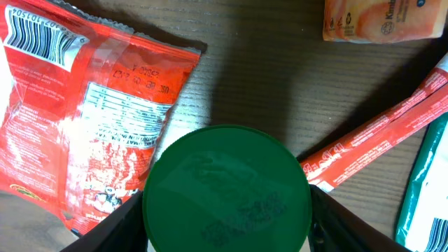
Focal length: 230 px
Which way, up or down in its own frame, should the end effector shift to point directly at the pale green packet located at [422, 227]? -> down
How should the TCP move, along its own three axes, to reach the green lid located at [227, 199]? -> 0.002 metres right / 0.021 metres up / 0.018 metres back
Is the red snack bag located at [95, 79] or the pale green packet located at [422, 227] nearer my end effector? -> the red snack bag
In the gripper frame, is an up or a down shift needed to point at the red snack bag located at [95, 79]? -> up
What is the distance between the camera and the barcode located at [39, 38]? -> ~0.118 metres
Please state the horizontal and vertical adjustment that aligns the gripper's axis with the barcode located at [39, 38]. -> 0.096 metres left / 0.064 metres up
